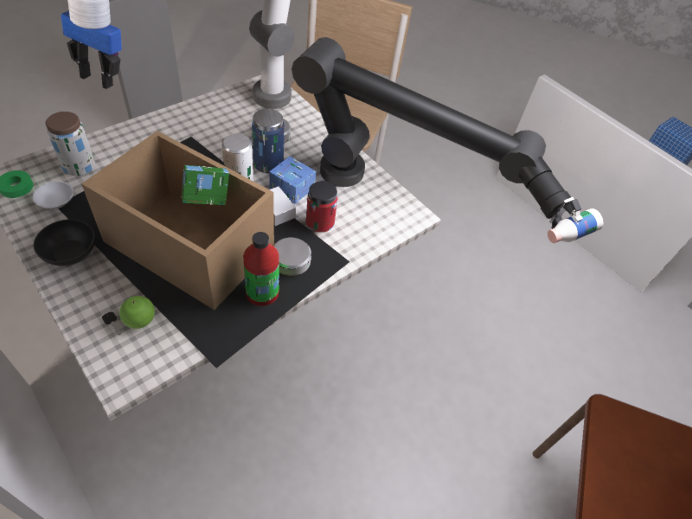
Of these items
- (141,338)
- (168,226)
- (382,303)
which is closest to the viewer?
(141,338)

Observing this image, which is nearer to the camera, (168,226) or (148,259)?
(148,259)

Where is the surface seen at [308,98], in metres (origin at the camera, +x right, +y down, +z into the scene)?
(-0.160, -0.686, 2.309)

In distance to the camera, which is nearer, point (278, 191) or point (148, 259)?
point (148, 259)

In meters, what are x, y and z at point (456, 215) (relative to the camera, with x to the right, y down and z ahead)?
(0.530, -0.210, 2.612)

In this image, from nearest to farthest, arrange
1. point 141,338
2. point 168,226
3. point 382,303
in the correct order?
point 141,338, point 168,226, point 382,303

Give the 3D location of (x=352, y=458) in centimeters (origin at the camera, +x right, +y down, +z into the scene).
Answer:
(2.2, 67.4, 184.4)

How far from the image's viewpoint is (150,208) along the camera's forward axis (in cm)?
122.5

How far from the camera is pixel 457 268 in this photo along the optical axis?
7.902ft

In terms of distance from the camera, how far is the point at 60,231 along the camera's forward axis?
1.138m

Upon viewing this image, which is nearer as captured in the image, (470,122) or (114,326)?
(114,326)

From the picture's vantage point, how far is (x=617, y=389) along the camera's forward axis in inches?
83.15

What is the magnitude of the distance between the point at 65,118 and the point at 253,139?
1.341 feet

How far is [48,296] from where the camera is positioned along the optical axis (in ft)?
3.494

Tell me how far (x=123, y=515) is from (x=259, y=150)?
1209 millimetres

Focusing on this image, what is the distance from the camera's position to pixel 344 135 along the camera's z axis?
1.242 m

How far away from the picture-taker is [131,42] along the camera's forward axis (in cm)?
233.3

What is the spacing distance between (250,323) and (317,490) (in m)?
0.941

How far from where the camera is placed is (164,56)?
2476mm

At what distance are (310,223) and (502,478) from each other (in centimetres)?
121.1

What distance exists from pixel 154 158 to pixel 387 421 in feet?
4.081

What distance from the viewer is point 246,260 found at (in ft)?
3.313

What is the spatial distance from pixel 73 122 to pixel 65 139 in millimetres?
42
